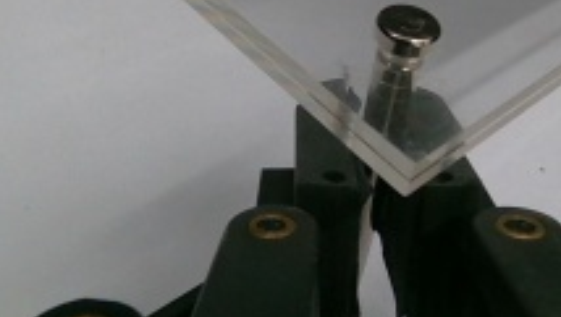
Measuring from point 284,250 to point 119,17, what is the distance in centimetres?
10.4

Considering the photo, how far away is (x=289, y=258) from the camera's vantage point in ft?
0.221

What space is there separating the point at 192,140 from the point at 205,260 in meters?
0.030

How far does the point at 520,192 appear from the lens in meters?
0.144

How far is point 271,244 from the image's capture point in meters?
0.070

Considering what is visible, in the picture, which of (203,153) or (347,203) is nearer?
(347,203)

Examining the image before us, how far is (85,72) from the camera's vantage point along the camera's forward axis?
0.140m

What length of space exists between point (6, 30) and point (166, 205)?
6.2cm

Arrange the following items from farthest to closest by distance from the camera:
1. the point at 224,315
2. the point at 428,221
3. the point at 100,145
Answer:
1. the point at 100,145
2. the point at 428,221
3. the point at 224,315

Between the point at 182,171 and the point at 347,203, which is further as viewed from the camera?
the point at 182,171

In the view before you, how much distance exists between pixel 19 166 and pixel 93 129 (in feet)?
0.055

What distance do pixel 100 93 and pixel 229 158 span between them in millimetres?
34

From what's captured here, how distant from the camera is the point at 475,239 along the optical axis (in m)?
0.070

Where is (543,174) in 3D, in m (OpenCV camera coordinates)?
(0.071, 0.004, 0.148)

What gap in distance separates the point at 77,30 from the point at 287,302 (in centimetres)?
11.1

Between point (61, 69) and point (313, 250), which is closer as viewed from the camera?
point (313, 250)

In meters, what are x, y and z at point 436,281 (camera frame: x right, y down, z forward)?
(0.022, 0.018, 0.080)

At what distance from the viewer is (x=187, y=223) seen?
0.123 meters

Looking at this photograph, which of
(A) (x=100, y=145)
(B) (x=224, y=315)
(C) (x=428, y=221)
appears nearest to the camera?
(B) (x=224, y=315)

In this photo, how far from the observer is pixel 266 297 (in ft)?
0.200

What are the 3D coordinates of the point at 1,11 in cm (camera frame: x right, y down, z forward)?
(-6.9, -3.6, 14.5)

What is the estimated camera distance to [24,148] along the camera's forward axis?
12.6 cm

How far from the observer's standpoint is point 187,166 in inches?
5.14
